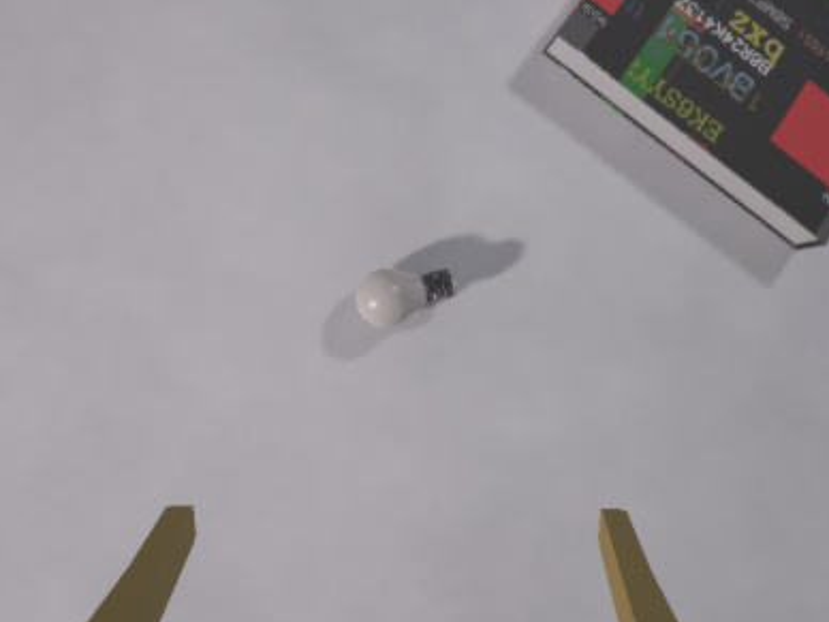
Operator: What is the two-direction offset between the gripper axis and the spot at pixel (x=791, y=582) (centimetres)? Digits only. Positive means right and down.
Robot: 17.0, 16.5
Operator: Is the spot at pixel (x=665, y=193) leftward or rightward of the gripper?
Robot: right
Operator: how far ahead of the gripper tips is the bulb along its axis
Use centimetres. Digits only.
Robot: 17.6
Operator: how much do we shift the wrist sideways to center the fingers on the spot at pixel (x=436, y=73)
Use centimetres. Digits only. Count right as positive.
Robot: 0.4
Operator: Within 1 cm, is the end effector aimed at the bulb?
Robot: No
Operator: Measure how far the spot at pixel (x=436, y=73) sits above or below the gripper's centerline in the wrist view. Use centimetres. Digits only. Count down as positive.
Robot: -6.1
